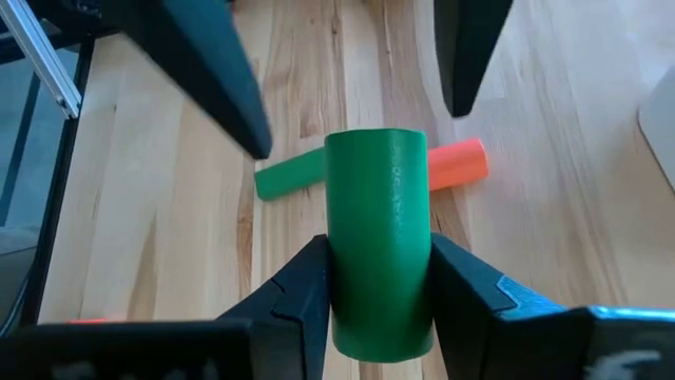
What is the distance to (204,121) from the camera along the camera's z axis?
34.4 cm

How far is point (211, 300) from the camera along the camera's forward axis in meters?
0.287

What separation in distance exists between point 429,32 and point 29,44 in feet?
1.366

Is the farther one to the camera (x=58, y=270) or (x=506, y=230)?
(x=58, y=270)

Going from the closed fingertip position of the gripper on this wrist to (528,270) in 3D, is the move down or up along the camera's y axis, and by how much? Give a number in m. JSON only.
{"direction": "down", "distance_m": 0.036}

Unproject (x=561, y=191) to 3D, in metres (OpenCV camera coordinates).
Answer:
(0.157, 0.000, 0.243)

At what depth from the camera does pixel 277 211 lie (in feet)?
0.968

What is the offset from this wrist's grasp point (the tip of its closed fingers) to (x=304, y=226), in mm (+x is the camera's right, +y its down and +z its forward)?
(-43, 11, 176)

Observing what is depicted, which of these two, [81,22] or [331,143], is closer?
[331,143]

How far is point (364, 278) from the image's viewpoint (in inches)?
3.54

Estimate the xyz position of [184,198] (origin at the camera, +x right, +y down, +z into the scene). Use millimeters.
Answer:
(-151, 7, 324)

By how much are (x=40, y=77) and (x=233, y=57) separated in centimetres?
44.5

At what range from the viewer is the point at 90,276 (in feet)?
1.070

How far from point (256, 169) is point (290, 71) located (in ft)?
0.340

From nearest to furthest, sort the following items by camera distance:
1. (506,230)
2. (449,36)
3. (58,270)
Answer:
1. (449,36)
2. (506,230)
3. (58,270)

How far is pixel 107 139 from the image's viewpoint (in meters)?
0.372

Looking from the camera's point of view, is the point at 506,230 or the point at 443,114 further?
the point at 443,114

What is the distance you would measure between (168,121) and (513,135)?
330 mm

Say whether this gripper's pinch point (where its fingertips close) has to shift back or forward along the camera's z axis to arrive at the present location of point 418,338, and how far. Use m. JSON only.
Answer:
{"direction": "back", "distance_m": 0.018}

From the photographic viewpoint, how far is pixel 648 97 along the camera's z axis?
0.745 ft

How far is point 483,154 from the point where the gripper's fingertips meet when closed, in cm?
16.3

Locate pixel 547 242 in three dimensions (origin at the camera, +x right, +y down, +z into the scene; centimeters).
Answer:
(14.3, 3.6, 23.6)

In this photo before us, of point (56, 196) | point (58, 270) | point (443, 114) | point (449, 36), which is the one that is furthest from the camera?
point (56, 196)

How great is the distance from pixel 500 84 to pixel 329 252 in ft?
0.807

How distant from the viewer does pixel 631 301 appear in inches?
8.46

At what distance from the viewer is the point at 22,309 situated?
1.098 feet

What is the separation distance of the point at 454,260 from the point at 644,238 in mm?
220
